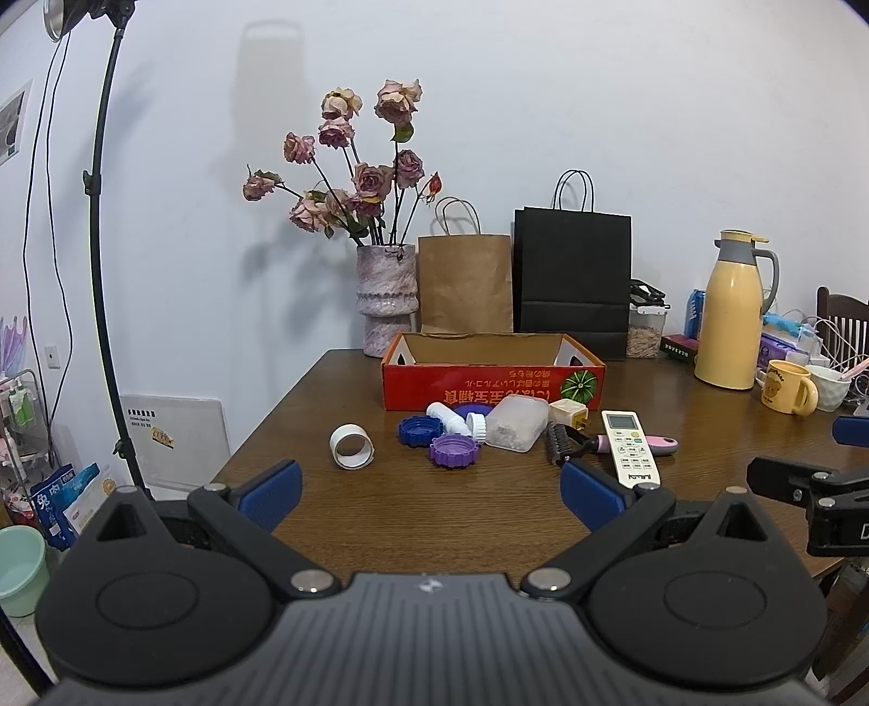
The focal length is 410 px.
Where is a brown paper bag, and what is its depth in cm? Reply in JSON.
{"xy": [466, 273], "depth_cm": 86.8}
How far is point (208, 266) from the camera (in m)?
0.93
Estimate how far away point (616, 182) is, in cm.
85.7
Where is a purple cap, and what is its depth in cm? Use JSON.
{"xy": [451, 449], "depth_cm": 43.5}
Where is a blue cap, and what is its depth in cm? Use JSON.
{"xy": [414, 430], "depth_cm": 49.7}
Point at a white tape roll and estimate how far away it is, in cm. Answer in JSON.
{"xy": [360, 459], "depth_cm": 43.9}
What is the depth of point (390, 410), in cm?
59.4
